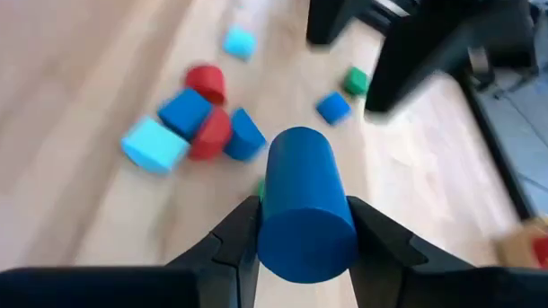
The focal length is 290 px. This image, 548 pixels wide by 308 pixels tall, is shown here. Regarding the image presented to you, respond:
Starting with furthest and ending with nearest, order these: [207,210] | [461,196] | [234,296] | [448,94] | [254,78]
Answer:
[448,94] > [461,196] > [254,78] > [207,210] > [234,296]

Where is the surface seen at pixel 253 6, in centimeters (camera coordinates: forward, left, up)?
(39.5, 2.7, 19.9)

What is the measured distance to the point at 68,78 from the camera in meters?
0.220

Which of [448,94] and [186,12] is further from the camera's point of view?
[448,94]

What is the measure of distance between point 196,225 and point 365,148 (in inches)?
8.87

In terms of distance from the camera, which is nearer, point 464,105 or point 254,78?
point 254,78

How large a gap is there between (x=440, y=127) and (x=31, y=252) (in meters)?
0.524

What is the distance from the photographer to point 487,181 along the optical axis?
458mm

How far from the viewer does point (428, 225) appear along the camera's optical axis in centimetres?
33.3

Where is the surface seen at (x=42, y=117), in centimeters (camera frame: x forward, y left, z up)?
(19.7, 15.8, 2.5)

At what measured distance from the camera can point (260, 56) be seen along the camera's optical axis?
346mm

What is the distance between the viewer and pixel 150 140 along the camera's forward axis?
0.678 ft

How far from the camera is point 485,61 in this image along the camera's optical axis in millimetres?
164

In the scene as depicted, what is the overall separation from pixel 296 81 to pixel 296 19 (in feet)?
0.449

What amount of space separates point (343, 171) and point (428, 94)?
0.314 metres

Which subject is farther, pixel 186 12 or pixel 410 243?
pixel 186 12

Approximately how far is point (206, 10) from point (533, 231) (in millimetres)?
464

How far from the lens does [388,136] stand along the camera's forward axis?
0.387 meters

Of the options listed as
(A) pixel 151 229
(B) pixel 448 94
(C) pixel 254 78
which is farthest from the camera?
(B) pixel 448 94

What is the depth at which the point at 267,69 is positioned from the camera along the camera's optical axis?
339 mm

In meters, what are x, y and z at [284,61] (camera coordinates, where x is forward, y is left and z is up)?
(0.364, -0.013, 0.115)

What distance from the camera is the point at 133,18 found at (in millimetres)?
282

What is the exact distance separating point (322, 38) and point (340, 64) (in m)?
0.339
